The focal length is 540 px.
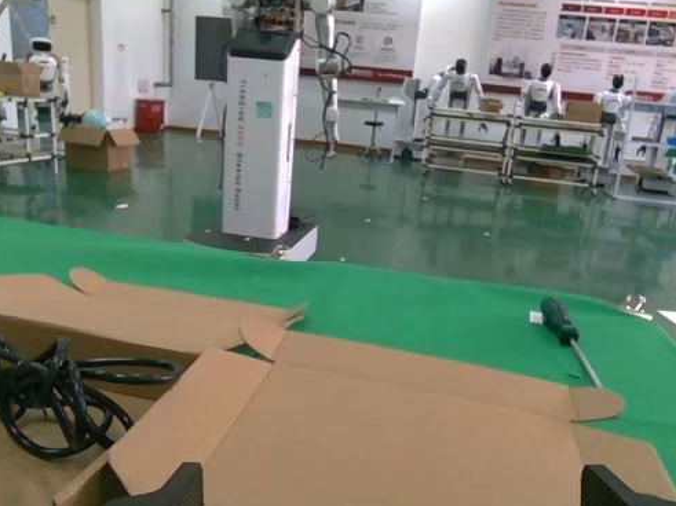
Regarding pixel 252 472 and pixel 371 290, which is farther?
pixel 371 290

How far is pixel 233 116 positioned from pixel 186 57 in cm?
517.3

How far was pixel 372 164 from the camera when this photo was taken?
6268 millimetres

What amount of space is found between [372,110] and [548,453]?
21.663ft

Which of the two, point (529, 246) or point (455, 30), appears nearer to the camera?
point (529, 246)

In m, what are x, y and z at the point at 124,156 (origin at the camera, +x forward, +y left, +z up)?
(5.421, 2.129, 0.970)

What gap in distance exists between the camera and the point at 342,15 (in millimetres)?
6510

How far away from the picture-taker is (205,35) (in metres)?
6.567

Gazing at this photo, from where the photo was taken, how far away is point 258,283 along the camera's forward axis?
72.9 cm

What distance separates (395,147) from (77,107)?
3.767 m

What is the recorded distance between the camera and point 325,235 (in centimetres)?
373.7

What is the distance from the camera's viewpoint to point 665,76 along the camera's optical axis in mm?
5892

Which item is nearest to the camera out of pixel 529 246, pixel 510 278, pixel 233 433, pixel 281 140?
pixel 233 433

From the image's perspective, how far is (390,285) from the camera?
75.6 centimetres

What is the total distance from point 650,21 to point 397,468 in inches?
275.42

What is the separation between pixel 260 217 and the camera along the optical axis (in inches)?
103.09

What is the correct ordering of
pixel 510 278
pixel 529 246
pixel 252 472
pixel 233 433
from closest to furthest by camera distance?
pixel 252 472 → pixel 233 433 → pixel 510 278 → pixel 529 246

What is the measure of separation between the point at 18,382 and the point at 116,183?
463.7cm

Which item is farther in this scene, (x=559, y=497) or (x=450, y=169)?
(x=450, y=169)

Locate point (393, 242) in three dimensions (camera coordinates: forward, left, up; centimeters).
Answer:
(368.9, -37.7, 7.1)

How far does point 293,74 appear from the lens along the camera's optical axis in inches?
100.91

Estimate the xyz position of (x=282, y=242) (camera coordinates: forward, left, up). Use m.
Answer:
(2.592, 0.262, 0.050)

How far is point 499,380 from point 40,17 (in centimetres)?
671.0
